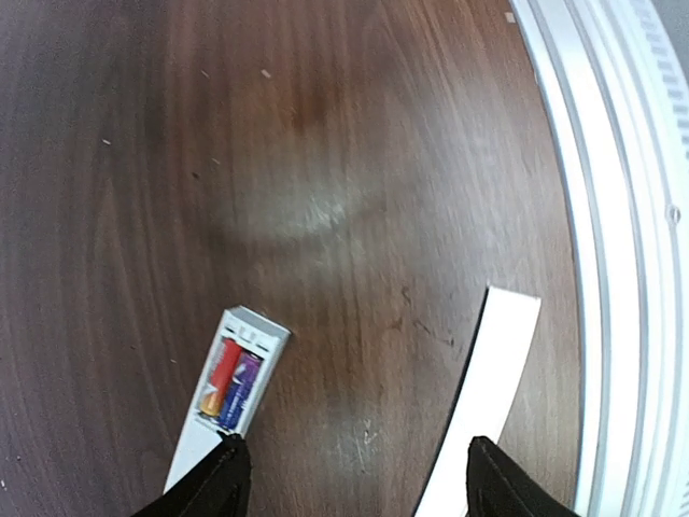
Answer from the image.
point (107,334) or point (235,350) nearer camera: Point (235,350).
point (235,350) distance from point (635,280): 220 millimeters.
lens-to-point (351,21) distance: 180 millimeters.
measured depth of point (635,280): 165 millimeters.
